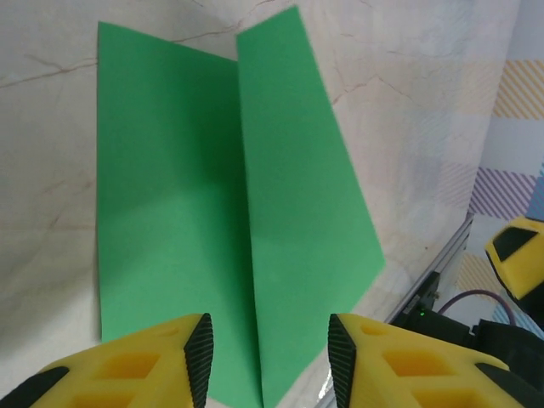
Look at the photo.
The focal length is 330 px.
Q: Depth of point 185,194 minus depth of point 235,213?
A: -2.0 centimeters
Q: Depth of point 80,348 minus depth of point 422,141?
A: -18.9 centimeters
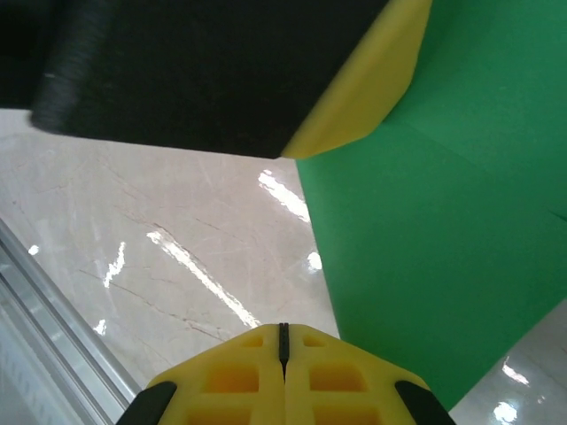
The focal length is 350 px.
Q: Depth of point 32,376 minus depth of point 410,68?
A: 18.8 centimeters
